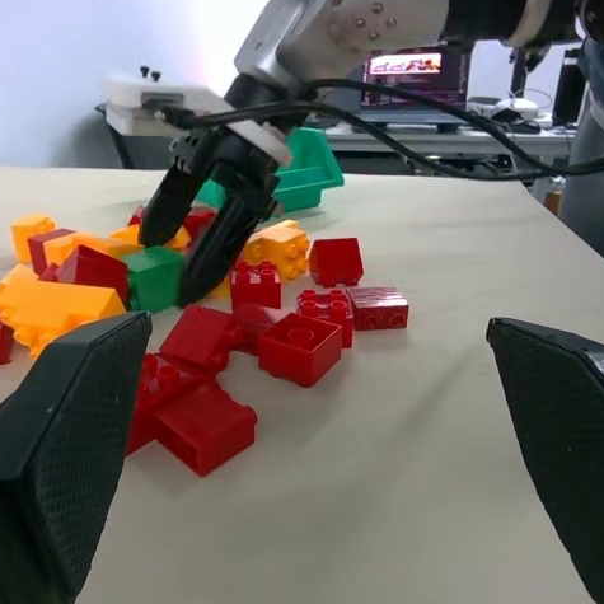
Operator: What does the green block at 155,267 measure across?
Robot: Close to 3.0 centimeters.
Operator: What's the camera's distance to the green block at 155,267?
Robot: I'd say 29.1 centimeters.
